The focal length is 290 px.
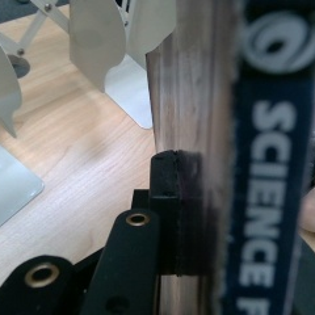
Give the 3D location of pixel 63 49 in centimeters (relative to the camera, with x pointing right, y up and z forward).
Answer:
(-14.3, 16.4, 43.1)

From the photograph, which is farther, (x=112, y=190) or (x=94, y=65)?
(x=94, y=65)

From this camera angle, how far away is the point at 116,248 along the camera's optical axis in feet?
0.210

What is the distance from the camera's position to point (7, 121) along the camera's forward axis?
293 millimetres

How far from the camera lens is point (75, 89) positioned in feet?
1.293

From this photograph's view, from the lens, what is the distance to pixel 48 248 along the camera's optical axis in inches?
10.87

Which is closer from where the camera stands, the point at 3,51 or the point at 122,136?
the point at 3,51

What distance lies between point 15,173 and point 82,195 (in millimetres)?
75

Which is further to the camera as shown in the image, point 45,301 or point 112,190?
point 112,190

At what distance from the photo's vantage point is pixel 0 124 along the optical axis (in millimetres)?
307

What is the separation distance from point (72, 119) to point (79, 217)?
13.1cm

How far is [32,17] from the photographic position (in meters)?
0.446

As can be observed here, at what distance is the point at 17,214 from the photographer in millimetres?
285

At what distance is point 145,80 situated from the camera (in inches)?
17.37

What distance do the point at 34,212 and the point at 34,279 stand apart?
0.836 feet

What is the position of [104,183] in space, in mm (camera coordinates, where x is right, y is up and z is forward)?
(-62, -30, 330)

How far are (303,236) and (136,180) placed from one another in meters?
0.221
